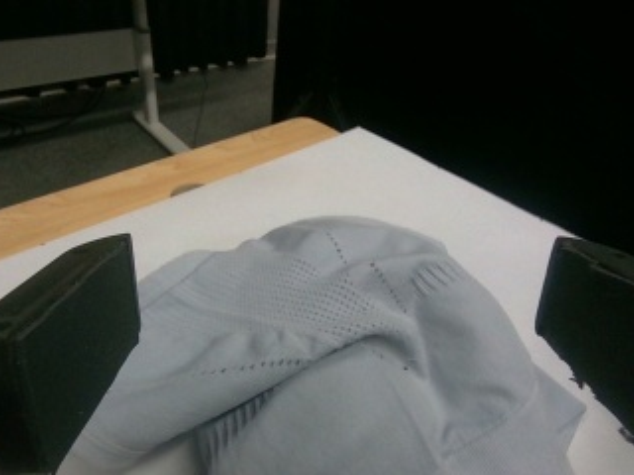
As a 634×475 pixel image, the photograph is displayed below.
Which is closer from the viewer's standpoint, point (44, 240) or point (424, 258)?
point (424, 258)

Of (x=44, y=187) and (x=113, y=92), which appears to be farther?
(x=113, y=92)

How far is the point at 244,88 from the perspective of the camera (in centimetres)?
223.3

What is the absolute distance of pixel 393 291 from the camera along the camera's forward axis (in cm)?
24.3

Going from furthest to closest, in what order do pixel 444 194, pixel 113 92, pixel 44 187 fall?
1. pixel 113 92
2. pixel 44 187
3. pixel 444 194

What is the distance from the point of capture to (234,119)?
6.321 ft

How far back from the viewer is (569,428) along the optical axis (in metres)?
0.28

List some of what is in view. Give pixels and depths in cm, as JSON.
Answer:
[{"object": "cloth", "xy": [343, 335], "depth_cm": 20.8}]

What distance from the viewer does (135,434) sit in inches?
6.98

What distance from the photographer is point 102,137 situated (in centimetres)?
166.1

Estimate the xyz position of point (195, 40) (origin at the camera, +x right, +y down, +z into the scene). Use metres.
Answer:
(-0.610, -0.988, 2.124)

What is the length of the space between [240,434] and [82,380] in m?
0.14

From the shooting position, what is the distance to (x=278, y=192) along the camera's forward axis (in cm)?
43.5

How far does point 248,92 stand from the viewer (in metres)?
2.19

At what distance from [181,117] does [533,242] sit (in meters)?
1.75

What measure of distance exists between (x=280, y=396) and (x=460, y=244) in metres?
0.27

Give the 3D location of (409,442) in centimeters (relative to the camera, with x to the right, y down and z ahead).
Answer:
(4.1, 9.1, 19.1)

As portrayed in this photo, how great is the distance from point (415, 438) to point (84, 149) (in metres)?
1.72
